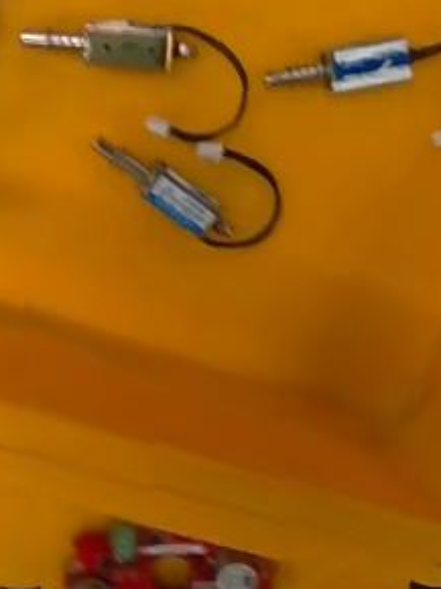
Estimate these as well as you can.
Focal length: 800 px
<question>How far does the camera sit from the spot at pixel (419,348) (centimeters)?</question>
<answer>roughly 34.1 cm</answer>
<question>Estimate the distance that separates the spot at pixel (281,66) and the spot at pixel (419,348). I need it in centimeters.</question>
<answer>roughly 13.4 cm</answer>
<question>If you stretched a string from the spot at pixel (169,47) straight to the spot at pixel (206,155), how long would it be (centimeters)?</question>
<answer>roughly 4.2 cm</answer>
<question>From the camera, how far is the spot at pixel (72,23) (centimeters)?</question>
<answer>roughly 27.9 cm</answer>
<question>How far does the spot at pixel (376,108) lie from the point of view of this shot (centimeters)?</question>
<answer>roughly 30.1 cm</answer>
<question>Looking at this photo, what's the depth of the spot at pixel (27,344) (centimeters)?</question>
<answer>roughly 29.9 cm</answer>
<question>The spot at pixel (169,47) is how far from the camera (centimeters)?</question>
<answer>roughly 27.3 cm</answer>
